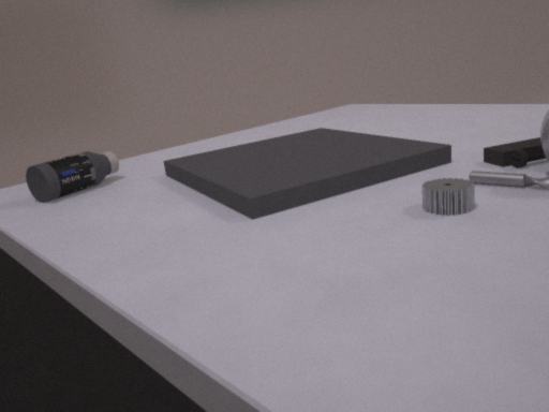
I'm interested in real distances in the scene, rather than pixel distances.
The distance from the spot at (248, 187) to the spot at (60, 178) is 26.1 cm.
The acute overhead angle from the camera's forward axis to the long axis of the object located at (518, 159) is 74°.
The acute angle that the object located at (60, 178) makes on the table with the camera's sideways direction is 56°.
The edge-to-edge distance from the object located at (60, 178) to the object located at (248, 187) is 6.5 cm.
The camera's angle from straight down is 73°.
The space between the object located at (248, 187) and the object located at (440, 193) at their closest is 8.3 cm.
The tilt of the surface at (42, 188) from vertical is 0°.
